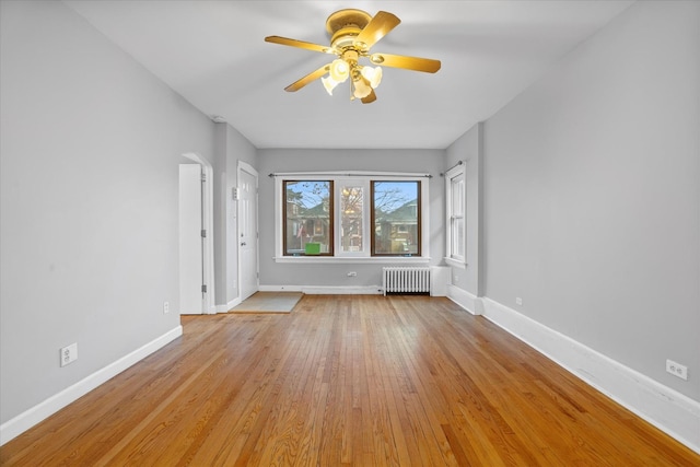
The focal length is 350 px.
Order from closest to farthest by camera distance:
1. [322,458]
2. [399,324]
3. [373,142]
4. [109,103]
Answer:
[322,458] < [109,103] < [399,324] < [373,142]

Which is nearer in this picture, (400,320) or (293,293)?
(400,320)

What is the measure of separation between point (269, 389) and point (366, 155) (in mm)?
4731

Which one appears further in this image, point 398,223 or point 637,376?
point 398,223

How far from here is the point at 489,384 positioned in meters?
2.63

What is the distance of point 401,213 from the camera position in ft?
21.4

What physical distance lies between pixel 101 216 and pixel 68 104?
0.81m

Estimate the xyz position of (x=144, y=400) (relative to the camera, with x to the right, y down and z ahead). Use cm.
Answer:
(-141, 115, 240)

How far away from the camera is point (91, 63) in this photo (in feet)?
8.48

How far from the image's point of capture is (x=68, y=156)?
2.38 meters

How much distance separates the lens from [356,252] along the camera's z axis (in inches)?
254

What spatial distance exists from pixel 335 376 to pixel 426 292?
3769mm

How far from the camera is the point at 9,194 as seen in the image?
6.45ft

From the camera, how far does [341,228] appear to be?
644cm

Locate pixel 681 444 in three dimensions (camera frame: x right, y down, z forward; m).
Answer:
(1.81, 1.15, 1.89)

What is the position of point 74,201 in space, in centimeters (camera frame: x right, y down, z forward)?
(-192, -22, 243)

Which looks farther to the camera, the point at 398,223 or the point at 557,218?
the point at 398,223

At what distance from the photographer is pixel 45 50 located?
2.20m

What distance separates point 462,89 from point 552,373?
2851 millimetres

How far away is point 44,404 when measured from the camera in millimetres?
2156

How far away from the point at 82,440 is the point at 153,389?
2.07ft

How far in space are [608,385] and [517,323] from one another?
4.38ft

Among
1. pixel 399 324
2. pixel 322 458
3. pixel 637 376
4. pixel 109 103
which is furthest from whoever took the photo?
pixel 399 324
